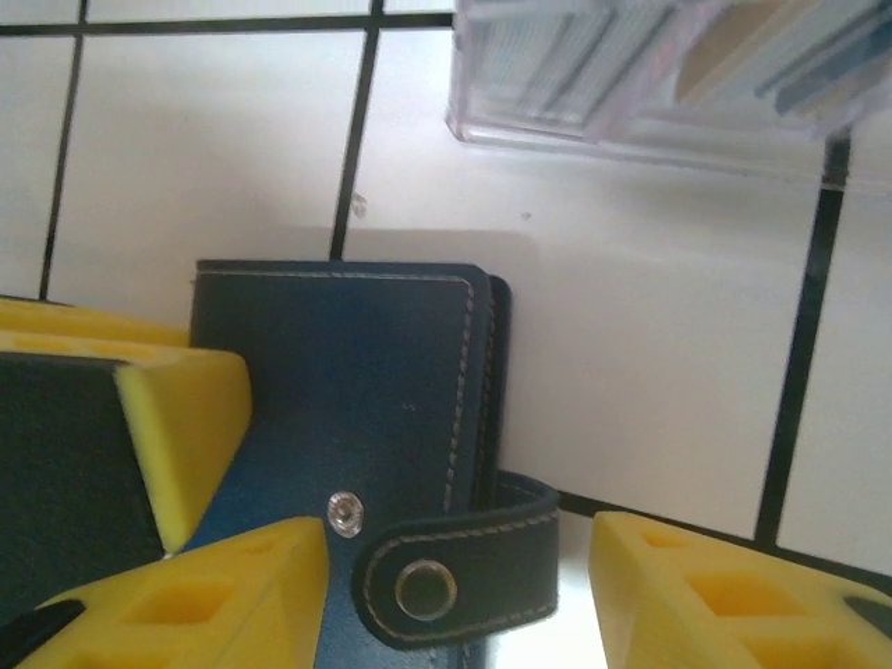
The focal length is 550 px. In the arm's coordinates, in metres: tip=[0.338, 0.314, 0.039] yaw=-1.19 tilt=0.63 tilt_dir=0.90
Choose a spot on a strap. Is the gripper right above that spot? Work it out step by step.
Strap: pixel (450, 579)
Going straight down, the gripper lands at: (460, 541)
Offset right in the image ≈ -0.003 m
Offset up in the image ≈ -0.006 m
Image right, in the arm's axes = (cos(yaw), sin(yaw)) = (cos(-1.19), sin(-1.19)) = (0.372, -0.928)
Image up, in the arm's axes = (-sin(yaw), cos(yaw)) = (0.928, 0.372)
Move = offset right × image right + offset up × image up = -0.003 × (0.372, -0.928) + (-0.006) × (0.928, 0.372) = (-0.007, 0.001) m
New position = tip + move = (0.338, 0.314) + (-0.007, 0.001) = (0.331, 0.315) m
Length of the move = √((-0.007)² + 0.001²) = 0.007 m
Lined up (within 0.02 m)? 0.007 < 0.02, so yes
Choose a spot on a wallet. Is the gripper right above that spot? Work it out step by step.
Wallet: pixel (377, 361)
Going straight down, the gripper lands at: (460, 541)
Offset right in the image ≈ -0.021 m
Offset up in the image ≈ 0.032 m
Image right, in the arm's axes = (cos(yaw), sin(yaw)) = (cos(-1.19), sin(-1.19)) = (0.372, -0.928)
Image up, in the arm's axes = (-sin(yaw), cos(yaw)) = (0.928, 0.372)
Move = offset right × image right + offset up × image up = -0.021 × (0.372, -0.928) + 0.032 × (0.928, 0.372) = (0.022, 0.031) m
New position = tip + move = (0.338, 0.314) + (0.022, 0.031) = (0.360, 0.345) m
Length of the move = √(0.022² + 0.031²) = 0.038 m
Lined up (within 0.02 m)? 0.038 ≥ 0.02, so no
